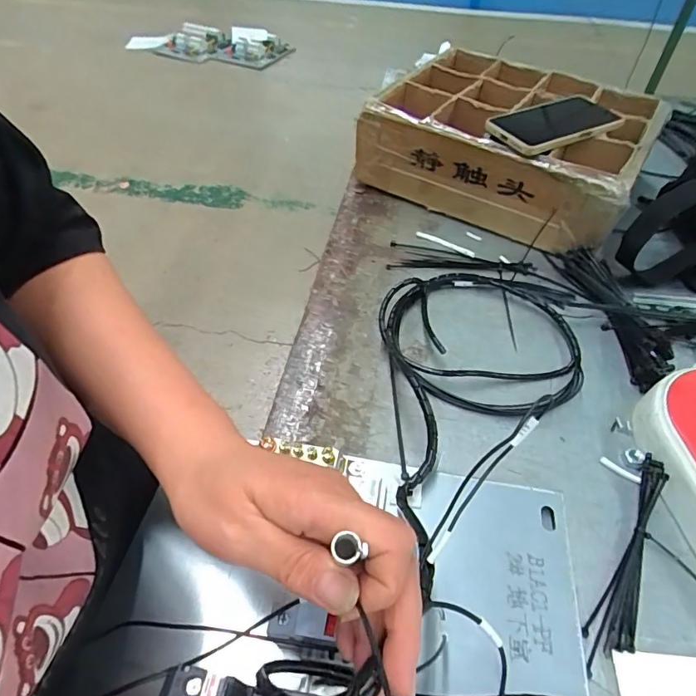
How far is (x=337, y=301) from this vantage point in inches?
19.95

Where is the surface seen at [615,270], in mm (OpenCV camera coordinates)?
(317, -92, 541)

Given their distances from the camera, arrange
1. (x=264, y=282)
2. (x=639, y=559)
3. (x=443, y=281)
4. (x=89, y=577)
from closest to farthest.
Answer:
(x=89, y=577)
(x=639, y=559)
(x=443, y=281)
(x=264, y=282)

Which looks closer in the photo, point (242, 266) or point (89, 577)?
point (89, 577)

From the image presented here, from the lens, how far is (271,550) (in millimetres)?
201

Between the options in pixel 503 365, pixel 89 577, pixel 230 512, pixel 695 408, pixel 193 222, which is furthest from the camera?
pixel 193 222

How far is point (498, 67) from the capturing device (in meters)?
0.702

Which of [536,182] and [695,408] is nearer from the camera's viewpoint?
[695,408]

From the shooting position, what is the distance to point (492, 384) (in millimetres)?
441

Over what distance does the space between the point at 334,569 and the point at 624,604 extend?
0.801 ft

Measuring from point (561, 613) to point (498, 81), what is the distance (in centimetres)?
68.2

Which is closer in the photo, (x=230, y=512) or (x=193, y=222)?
(x=230, y=512)

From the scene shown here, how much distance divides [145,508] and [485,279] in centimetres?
40.6

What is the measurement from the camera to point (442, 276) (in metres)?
0.525

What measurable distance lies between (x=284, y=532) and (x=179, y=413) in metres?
0.091

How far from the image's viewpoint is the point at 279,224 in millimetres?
1645

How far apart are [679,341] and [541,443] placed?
0.698 feet

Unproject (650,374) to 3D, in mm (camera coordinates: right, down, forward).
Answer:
(288, 26, 431)

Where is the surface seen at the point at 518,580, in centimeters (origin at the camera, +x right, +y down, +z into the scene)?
(11.8, 16.1, 31.3)

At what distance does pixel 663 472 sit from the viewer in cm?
36.0

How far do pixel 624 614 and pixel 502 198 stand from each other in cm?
44.4

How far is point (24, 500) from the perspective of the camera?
16.9 cm

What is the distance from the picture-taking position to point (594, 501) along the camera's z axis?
1.202 ft
